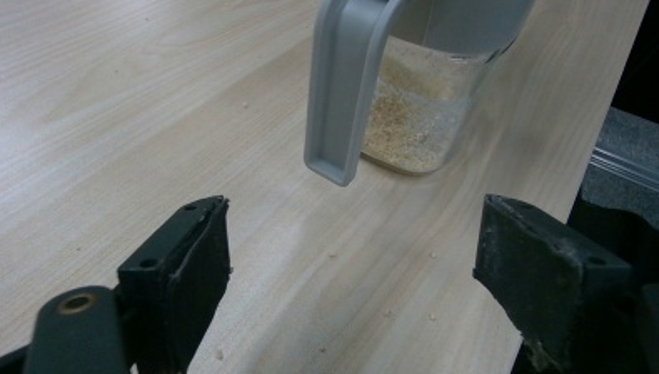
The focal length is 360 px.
Of point column 294, row 109 and the jar at pixel column 426, row 116, the one in front from the camera's view is the jar at pixel column 426, row 116.
From where the picture was taken, point column 261, row 137 is about 19.5 centimeters away.
Looking through the camera, point column 407, row 348 is about 13.2 centimeters away.
Going straight from point column 407, row 348 to the jar at pixel column 426, row 116 covers 9.2 centimeters.
Relative to the camera, point column 282, row 126 sits at a depth of 20.2 centimeters.
